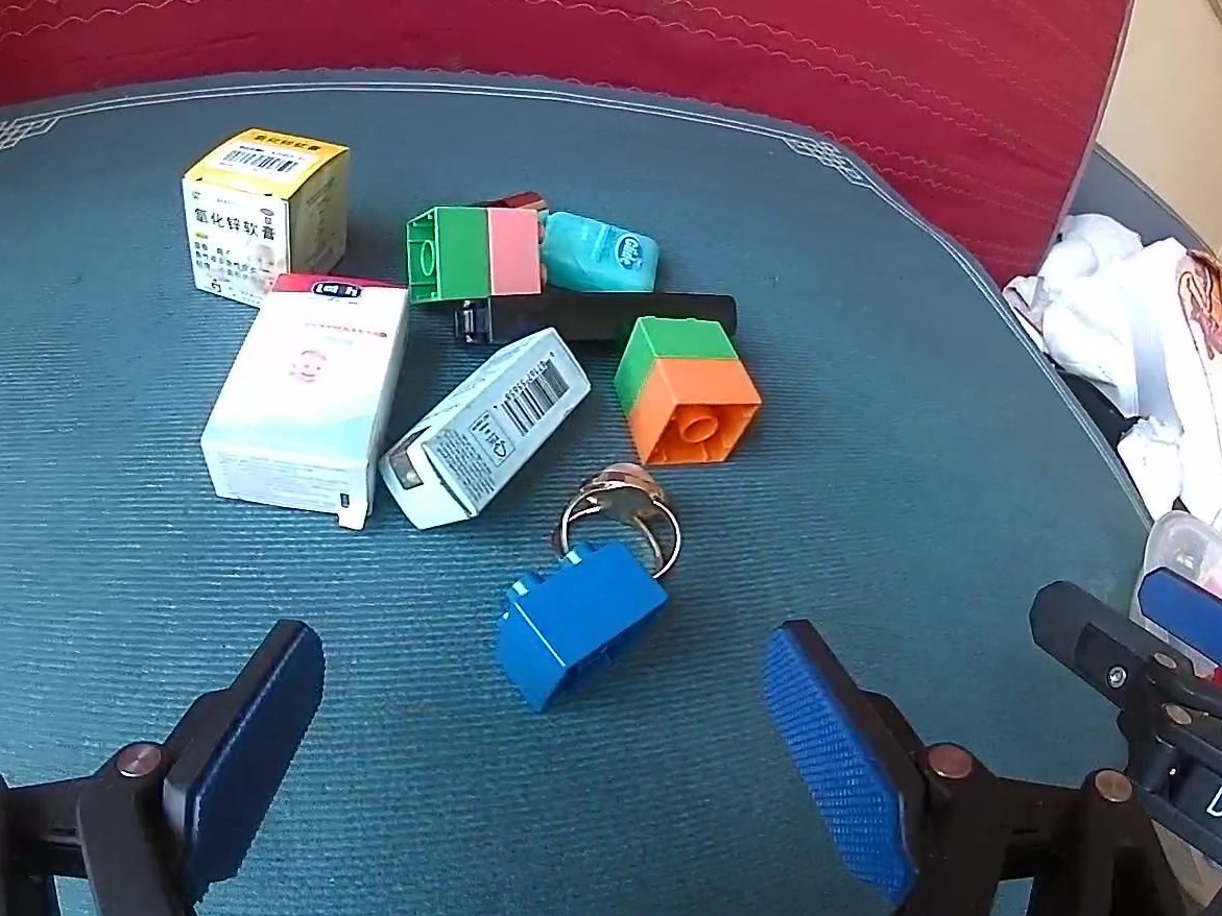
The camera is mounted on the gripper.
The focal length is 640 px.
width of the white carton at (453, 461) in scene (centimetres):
2.7
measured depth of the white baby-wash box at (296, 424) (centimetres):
15.6
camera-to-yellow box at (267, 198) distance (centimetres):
17.7
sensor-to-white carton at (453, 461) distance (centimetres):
15.9
